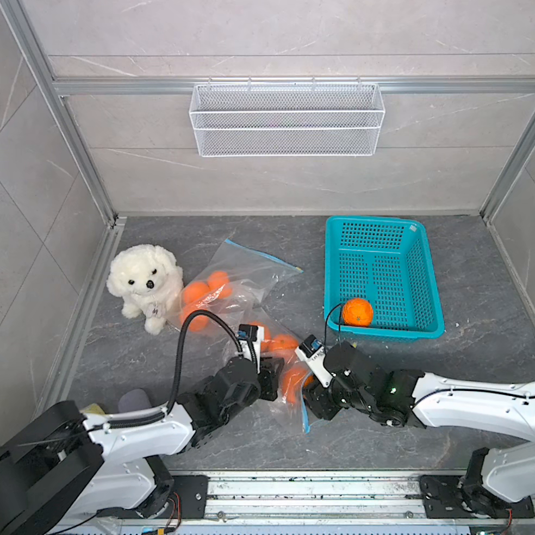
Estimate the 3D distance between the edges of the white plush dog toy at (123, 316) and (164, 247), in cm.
23.3
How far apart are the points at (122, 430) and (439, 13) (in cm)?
95.4
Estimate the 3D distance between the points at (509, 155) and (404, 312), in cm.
54.4
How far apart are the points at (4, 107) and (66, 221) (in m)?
0.313
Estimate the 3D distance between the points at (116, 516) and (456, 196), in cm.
117.8
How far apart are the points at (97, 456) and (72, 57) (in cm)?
85.3
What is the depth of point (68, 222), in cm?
103.8
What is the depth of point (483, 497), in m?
0.645
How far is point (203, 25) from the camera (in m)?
0.841
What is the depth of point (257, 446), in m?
0.810
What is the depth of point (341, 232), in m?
1.106
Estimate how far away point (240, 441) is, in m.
0.821
